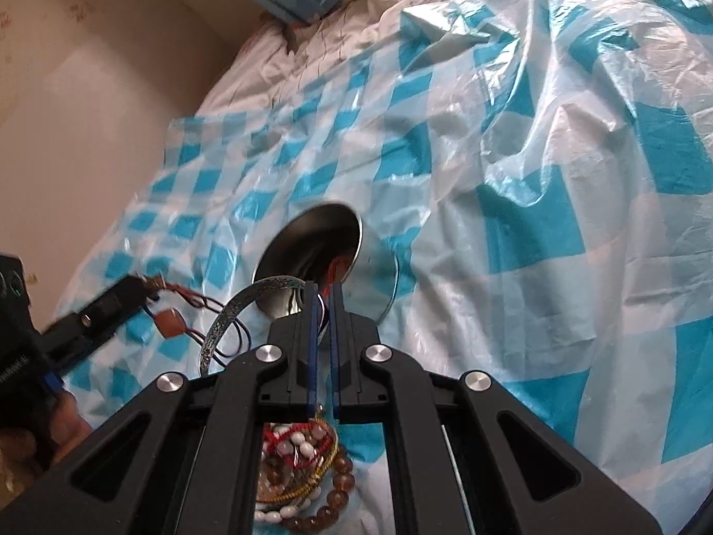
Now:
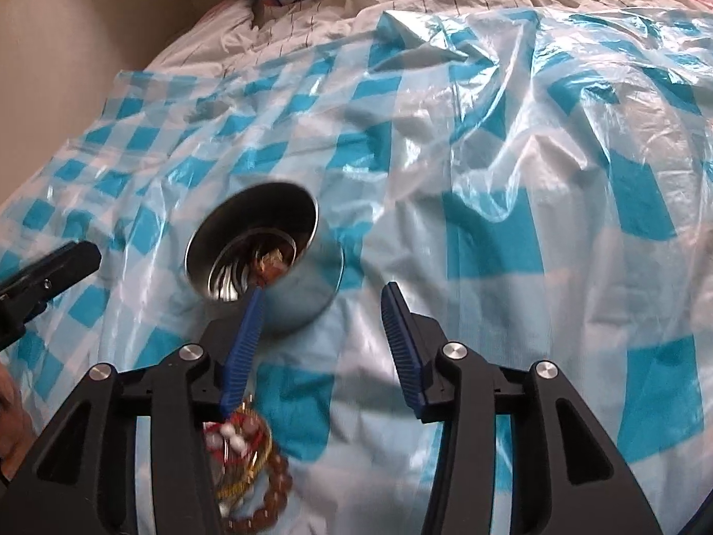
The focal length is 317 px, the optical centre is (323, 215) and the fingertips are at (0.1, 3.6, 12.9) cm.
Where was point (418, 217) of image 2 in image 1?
[458, 214]
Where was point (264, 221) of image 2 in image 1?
[321, 241]
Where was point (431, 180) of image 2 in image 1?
[466, 175]
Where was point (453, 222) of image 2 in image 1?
[490, 214]
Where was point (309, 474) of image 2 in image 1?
[368, 474]
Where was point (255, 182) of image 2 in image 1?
[309, 206]
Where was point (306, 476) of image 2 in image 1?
[366, 476]
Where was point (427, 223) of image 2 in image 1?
[466, 219]
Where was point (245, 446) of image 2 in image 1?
[313, 450]
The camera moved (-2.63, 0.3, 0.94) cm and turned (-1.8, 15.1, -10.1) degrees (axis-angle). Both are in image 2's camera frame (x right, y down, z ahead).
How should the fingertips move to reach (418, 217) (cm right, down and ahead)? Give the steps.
Same point in image 1: (458, 214)
Lens distortion: too large to triangulate
Depth by eye: about 18.8 cm
Right of the camera: about 5.8 cm
Down from the camera: about 0.1 cm
From the fingertips = (right, down, depth) - fingertips = (5.8, 0.1, 18.8) - (0.1, 3.6, 12.9) = (5.7, -3.5, 5.9) cm
Would the fingertips close on that exact spot? no
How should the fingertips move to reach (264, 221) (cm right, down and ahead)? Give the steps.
Same point in image 1: (321, 241)
Lens distortion: small
Corrected for the turn = (321, 241) rotated by (1.8, -15.1, 10.1) degrees = (232, 223)
Disparity in x = 232 - 264 = -32 px
Pixels from centre = 232 - 323 = -91 px
Depth = (focal length * move right - pixels from centre * move ahead) / disparity = (317 * (-2.63) - (-91) * 0.94) / (-32) = (-833.71 - (-85.54)) / (-32) = -748.17 / (-32) = 23.4 cm
Right of the camera = (x - centre x) * depth / focal length = (264 - 323) * 23.4 / 317 = -4.4 cm
Down from the camera = (y - centre y) * depth / focal length = (221 - 215) * 23.4 / 317 = 0.4 cm
From the fingertips = (right, down, depth) - fingertips = (-4.4, 0.4, 23.4) - (0.1, 3.6, 12.9) = (-4.5, -3.2, 10.5) cm
Would the fingertips close on that exact spot? no
